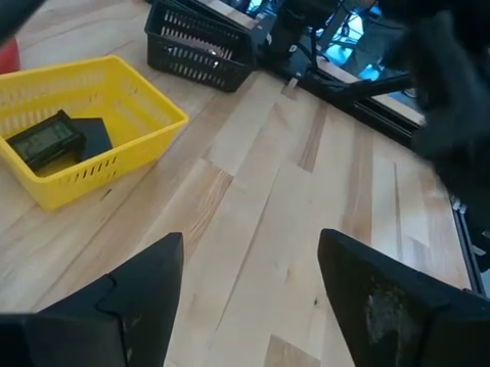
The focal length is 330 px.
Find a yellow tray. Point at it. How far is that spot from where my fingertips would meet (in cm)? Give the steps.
Where the fingertips would meet: at (256, 244), depth ~ 11.0 cm
Yellow tray: at (96, 89), depth ~ 34.2 cm
Ahead = object depth - fingertip depth = 34.2 - 11.0 = 23.2 cm
Right of the fingertips ~ -14.3 cm
Down from the fingertips ~ -11.9 cm
Straight-line distance = sqrt(ahead**2 + right**2 + down**2) = sqrt(23.2**2 + (-14.3)**2 + (-11.9)**2) = 29.7 cm
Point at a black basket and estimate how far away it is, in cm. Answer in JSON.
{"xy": [213, 63], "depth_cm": 44.5}
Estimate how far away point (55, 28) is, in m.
0.44
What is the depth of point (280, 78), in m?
0.58
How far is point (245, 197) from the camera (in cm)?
36.1
